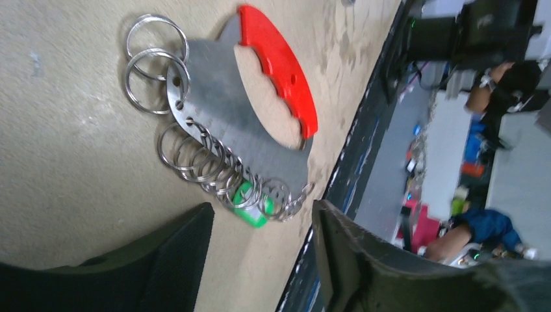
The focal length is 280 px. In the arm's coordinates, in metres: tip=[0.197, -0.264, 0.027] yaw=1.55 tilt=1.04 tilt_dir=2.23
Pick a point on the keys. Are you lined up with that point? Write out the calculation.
Keys: pixel (221, 172)
Going straight down, the gripper lands at: (228, 191)
Error right in the picture ≈ -0.005 m
Error up in the picture ≈ 0.014 m
Picture right, in the arm's axes = (cos(yaw), sin(yaw)) = (cos(1.55), sin(1.55)) = (0.021, 1.000)
Picture up, in the arm's axes = (-sin(yaw), cos(yaw)) = (-1.000, 0.021)
Move = error right · picture right + error up · picture up = -0.005 · (0.021, 1.000) + 0.014 · (-1.000, 0.021) = (-0.014, -0.005) m
New position = tip + move = (0.197, -0.264) + (-0.014, -0.005) = (0.183, -0.269) m
Distance to move = √((-0.014)² + (-0.005)²) = 0.015 m
Lined up (within 0.02 m)? 0.015 < 0.02, so yes
